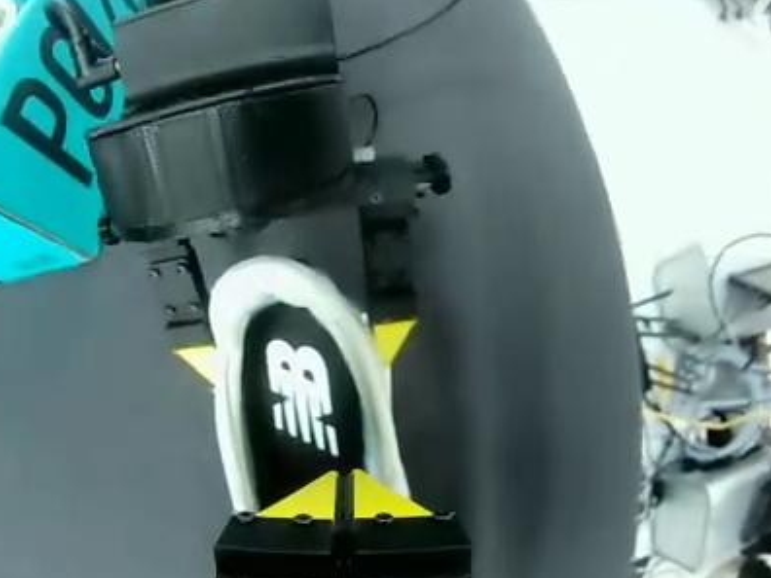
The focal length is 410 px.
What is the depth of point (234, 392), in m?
0.169
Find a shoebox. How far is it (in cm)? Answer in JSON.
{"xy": [6, 209], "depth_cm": 17.3}
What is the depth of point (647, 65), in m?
1.125
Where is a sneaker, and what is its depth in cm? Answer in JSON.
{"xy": [300, 403], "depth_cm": 20.1}
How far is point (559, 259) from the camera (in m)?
0.247
